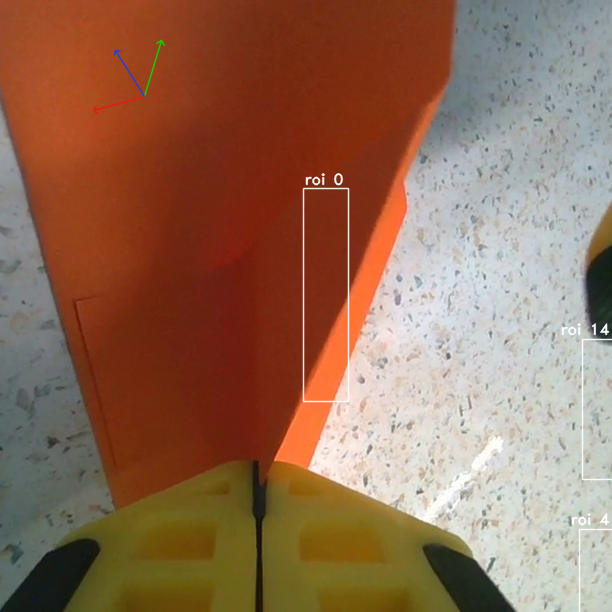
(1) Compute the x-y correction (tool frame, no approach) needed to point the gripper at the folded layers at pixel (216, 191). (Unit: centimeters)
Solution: left by 1.0, up by 4.5
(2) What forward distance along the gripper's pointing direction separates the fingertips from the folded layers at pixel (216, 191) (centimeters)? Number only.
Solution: 4.2
